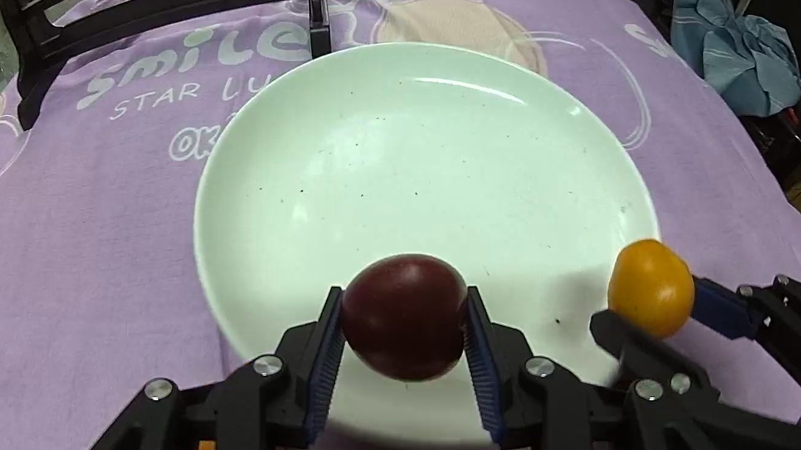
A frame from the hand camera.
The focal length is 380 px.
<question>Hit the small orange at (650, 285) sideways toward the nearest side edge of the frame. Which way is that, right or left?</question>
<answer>right</answer>
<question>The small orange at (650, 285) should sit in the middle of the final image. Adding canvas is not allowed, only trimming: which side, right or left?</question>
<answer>left</answer>
